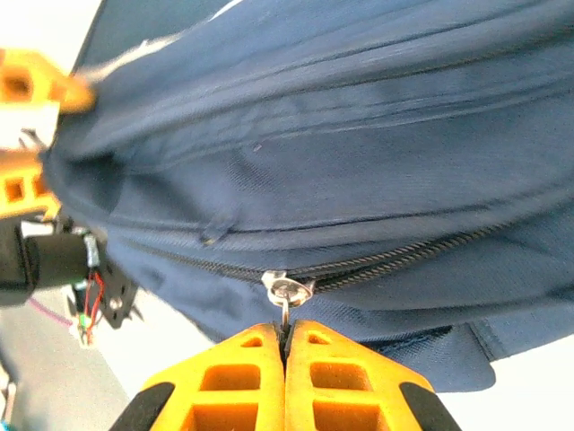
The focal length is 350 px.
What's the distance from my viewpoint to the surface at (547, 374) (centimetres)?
~16.3 centimeters
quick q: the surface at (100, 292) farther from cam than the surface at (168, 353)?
yes
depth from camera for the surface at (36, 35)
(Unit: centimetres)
~54.1 centimeters
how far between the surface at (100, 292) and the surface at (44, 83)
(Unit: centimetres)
~30.6 centimeters
